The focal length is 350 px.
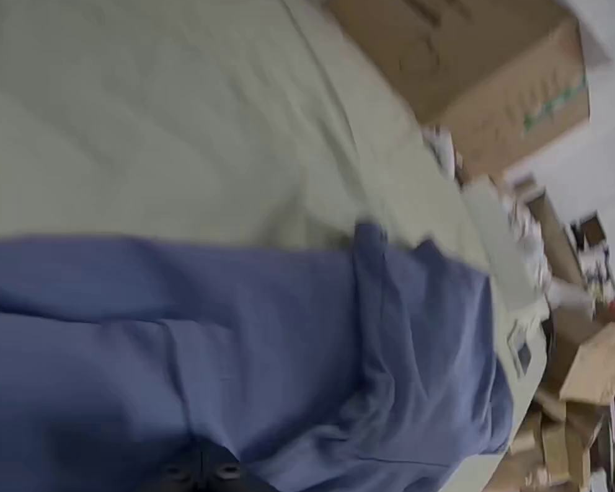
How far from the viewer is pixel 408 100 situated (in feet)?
2.651

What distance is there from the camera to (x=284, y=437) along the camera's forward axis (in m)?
0.134

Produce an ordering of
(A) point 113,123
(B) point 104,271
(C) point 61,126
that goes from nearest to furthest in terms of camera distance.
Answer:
(B) point 104,271
(C) point 61,126
(A) point 113,123

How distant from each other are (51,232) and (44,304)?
3.1 cm

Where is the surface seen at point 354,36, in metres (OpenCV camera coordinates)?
(0.171, -0.596, 0.920)

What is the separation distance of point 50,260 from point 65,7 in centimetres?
22.0

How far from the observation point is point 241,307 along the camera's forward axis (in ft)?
0.457

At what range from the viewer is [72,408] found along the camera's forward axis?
79 millimetres

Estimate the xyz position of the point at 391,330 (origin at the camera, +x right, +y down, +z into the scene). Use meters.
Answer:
(0.046, 0.043, 0.184)

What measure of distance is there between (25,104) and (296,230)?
0.160 m

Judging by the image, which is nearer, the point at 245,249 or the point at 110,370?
the point at 110,370

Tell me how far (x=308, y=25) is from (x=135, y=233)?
2.060ft

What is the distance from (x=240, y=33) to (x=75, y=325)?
14.09 inches

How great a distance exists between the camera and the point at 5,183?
0.099m

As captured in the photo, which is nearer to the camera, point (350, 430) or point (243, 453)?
point (243, 453)

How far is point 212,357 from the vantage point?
4.72 inches

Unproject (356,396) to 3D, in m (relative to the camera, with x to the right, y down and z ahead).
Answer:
(0.028, 0.073, 0.167)

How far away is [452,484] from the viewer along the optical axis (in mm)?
252

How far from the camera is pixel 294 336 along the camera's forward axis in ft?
0.502

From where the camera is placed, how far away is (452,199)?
607 mm

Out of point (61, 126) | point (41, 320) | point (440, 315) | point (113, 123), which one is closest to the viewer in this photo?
point (41, 320)

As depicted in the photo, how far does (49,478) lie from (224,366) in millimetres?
74
